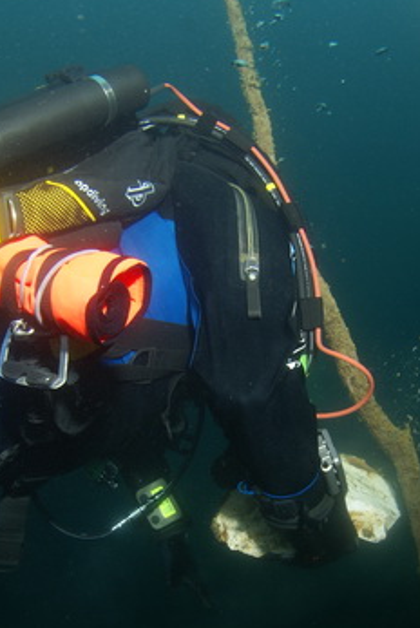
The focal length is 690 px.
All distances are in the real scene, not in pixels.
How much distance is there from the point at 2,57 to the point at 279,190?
3420 cm

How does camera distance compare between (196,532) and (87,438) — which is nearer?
(87,438)

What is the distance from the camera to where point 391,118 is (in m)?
25.4

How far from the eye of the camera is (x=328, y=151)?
24.6 meters

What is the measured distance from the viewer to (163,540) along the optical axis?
3.54 metres

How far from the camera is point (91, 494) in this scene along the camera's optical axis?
7439 mm

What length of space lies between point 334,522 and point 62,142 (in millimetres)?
1738

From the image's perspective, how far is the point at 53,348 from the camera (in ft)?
7.04

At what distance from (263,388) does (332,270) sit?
12.3 meters

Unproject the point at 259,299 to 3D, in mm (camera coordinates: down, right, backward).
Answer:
(-38, 159, -2260)

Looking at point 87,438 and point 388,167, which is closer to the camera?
point 87,438

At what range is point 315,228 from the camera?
1681cm

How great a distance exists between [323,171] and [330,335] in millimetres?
20159

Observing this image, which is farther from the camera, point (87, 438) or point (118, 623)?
point (118, 623)

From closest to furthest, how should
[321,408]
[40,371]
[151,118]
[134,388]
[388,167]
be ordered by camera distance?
[40,371], [134,388], [151,118], [321,408], [388,167]

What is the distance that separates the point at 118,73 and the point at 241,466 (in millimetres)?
1545

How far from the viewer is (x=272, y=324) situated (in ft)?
7.55

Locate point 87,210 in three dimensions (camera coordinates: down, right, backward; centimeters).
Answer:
(-33, -40, -241)

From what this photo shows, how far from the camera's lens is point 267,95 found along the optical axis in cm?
2886

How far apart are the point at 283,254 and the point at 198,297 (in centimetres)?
32

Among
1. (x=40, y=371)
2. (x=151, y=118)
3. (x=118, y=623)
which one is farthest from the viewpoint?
(x=118, y=623)

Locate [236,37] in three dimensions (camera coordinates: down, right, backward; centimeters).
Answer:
(-212, 21, -598)

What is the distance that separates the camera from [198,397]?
2810 mm
